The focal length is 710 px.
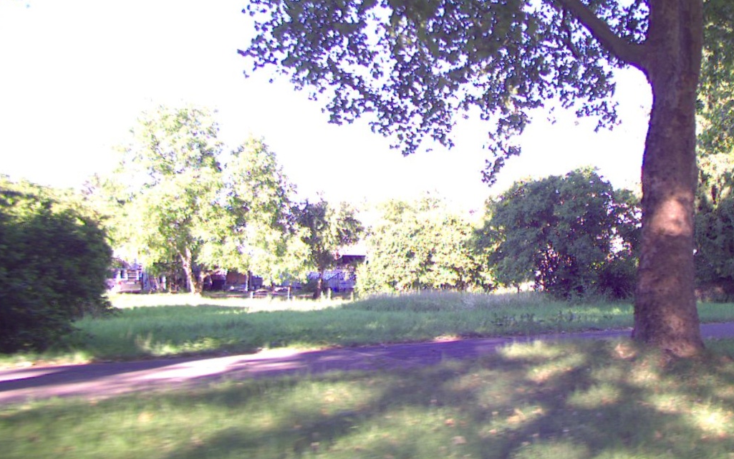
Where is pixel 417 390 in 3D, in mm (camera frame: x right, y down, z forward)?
(540, 1633, 7383)

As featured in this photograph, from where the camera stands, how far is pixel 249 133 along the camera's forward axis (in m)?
49.1

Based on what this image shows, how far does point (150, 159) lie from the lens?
46.9 meters

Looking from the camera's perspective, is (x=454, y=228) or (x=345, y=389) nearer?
(x=345, y=389)

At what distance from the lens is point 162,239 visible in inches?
2054

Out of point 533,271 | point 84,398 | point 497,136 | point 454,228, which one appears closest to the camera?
point 84,398

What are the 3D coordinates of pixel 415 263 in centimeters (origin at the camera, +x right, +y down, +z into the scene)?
(347, 227, 4979)

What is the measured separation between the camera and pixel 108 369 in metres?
8.91

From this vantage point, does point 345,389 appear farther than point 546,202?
No

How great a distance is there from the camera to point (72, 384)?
310 inches

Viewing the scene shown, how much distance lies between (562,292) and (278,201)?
2671 centimetres

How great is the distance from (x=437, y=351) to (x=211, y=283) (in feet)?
183

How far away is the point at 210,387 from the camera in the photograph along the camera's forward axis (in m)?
6.97

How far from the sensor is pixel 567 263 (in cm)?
3564

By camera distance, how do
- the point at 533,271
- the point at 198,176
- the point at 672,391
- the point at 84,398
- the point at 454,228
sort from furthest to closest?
the point at 454,228 > the point at 198,176 > the point at 533,271 > the point at 672,391 > the point at 84,398

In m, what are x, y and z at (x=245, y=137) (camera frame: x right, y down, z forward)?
(-8.14, -5.93, 49.45)

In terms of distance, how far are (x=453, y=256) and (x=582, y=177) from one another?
17.4 meters

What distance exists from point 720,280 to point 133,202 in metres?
37.9

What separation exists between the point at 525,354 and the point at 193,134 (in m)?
41.8

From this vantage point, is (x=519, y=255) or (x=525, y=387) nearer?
(x=525, y=387)

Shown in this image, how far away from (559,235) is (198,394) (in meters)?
29.8

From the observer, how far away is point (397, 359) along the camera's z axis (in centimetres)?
1019

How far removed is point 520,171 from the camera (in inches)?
1465
